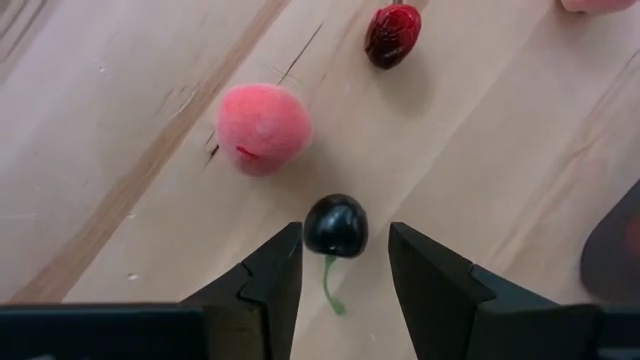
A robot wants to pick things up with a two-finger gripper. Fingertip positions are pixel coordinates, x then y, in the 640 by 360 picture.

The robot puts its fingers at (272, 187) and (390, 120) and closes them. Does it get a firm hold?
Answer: No

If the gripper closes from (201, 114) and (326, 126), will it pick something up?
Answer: Yes

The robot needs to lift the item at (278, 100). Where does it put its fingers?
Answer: [[206, 170], [324, 92]]

